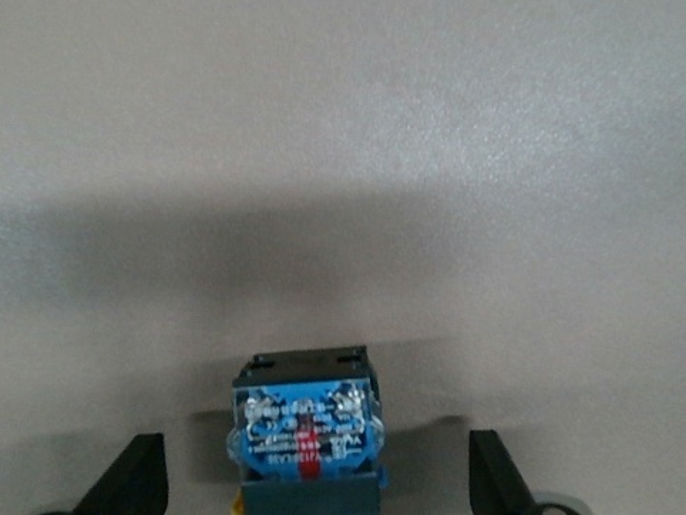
As far as I can tell, point column 636, row 256 is 14.7 cm from the camera.
The distance from the camera to point column 417, row 455 is 15.5 cm.
Point column 417, row 455 lies at a distance from point column 70, row 406 of about 9.8 cm.
Relative to the camera, point column 414, row 225 sits at a depth of 14.8 cm.
As far as I can tell, point column 222, row 242 is 14.9 cm from the camera.
The vector from point column 414, row 225 to point column 631, row 490 has a length of 9.7 cm.
The camera depth at point column 631, row 490 is 15.5 cm.
The distance between the lens and point column 70, row 406 is 15.5 cm.
